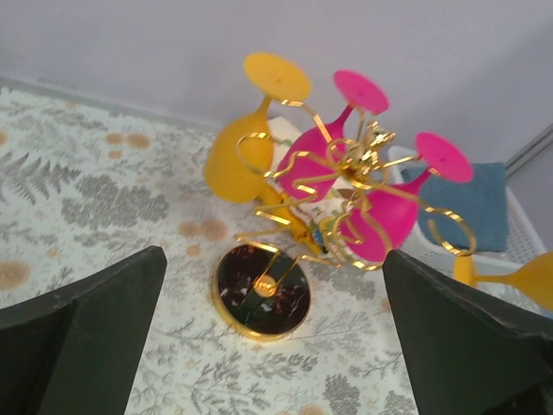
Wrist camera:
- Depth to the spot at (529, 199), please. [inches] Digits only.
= 36.1
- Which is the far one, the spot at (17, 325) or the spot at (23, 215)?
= spot at (23, 215)
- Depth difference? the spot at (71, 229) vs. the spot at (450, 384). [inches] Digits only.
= 16.5
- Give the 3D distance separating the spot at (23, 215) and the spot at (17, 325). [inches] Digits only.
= 20.5
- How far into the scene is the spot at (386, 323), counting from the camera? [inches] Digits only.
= 24.3
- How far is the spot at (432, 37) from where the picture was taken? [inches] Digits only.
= 25.9
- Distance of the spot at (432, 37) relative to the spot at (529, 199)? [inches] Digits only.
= 20.9
